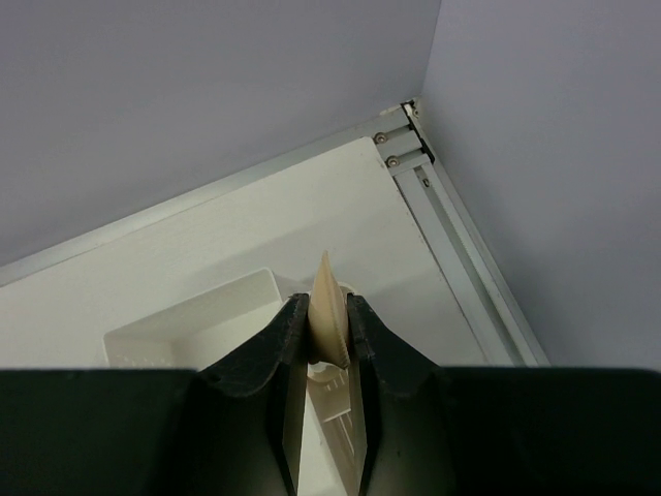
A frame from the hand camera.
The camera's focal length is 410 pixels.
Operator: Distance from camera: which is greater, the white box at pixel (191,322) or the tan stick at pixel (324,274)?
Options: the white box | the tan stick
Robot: the white box
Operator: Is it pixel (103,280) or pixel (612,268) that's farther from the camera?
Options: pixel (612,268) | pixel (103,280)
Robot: pixel (103,280)
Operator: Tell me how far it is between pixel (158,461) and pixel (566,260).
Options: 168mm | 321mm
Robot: 321mm
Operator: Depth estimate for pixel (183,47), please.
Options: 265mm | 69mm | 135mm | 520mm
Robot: 265mm
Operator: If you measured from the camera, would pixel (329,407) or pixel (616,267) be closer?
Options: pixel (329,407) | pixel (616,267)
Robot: pixel (329,407)
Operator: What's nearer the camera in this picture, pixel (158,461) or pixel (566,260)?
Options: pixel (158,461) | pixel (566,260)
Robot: pixel (158,461)
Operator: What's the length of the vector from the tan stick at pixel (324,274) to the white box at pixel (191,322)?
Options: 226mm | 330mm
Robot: 226mm
